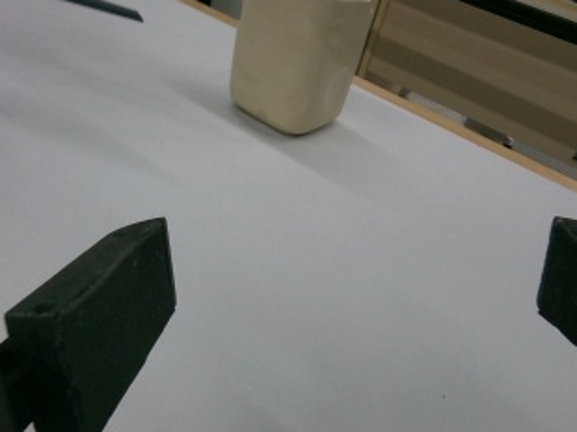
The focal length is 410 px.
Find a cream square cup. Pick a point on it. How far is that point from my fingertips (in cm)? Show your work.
Where the fingertips would meet: pixel (353, 232), depth ≈ 11.2 cm
Cream square cup: pixel (300, 56), depth ≈ 27.7 cm
Forward = object depth - fingertip depth = 27.7 - 11.2 = 16.5 cm
Right of the fingertips ≈ -2.3 cm
Down from the fingertips ≈ -11.1 cm
Distance = √(forward² + right² + down²) = √(16.5² + (-2.3)² + (-11.1)²) = 20.0 cm
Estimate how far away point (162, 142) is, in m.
0.27
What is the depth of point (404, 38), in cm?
140.2
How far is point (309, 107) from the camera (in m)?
0.30
